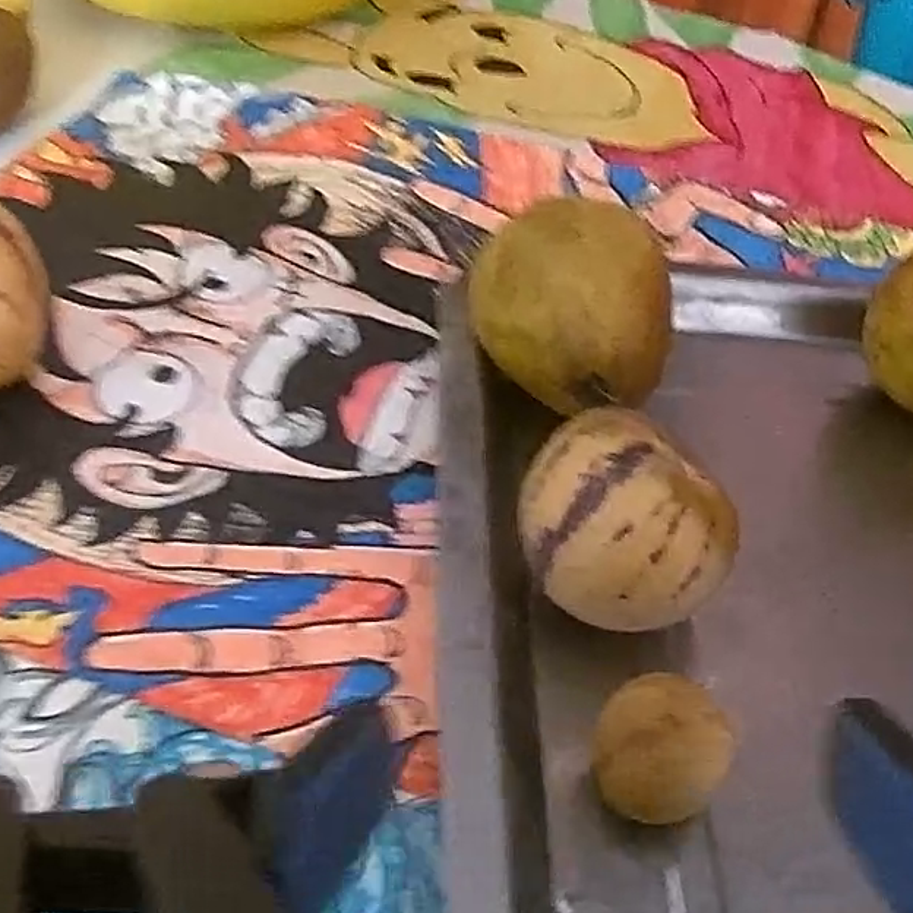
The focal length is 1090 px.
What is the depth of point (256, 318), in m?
0.302
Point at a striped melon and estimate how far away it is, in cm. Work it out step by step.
Location: (628, 521)
Edges: (537, 453), (700, 605)
Size in the image = sqrt((700 - 537)^2 + (605 - 453)^2) = 223 px
Real size: about 4.7 cm
Distance from the camera = focal length * real size / size in the image = 1090 * 4.7 / 223 = 23.0 cm
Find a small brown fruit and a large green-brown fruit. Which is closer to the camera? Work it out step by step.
Small brown fruit: at (664, 748), depth: about 19.8 cm
Large green-brown fruit: at (574, 305), depth: about 27.0 cm
Depths: 19.8 < 27.0
Closer to the camera: small brown fruit
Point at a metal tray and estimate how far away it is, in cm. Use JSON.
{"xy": [837, 555], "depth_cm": 27.9}
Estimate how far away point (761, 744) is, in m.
0.228
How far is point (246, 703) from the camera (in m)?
0.207
